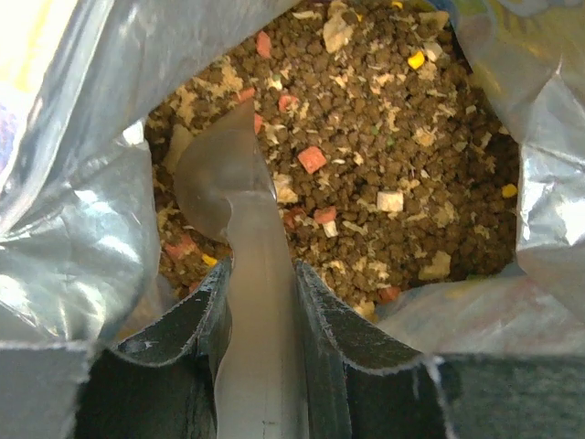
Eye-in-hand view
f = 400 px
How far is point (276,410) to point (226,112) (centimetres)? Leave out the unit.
16.5
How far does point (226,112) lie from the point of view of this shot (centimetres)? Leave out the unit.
21.7
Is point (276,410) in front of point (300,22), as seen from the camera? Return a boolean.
true
